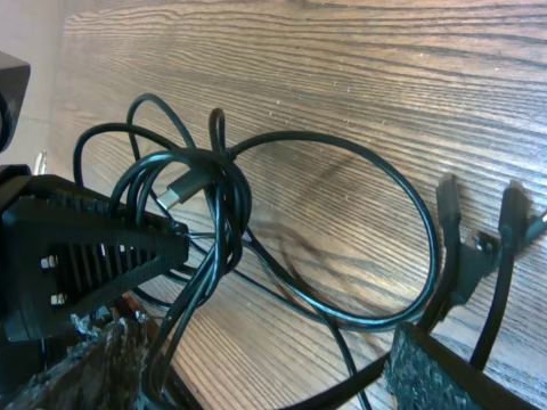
<question>Please determine how far apart the surface at 105,204 and the surface at 533,347 are. Answer in millimeters. A rough figure will do.</question>
<answer>211</answer>
<question>What distance separates the surface at 100,167 from the camera? Answer in millimeters. A rough figure will do.</question>
<answer>566</answer>
<question>Of the surface at 108,341 and the surface at 543,216, which has the smaller depth?</question>
<answer>surface at 108,341</answer>
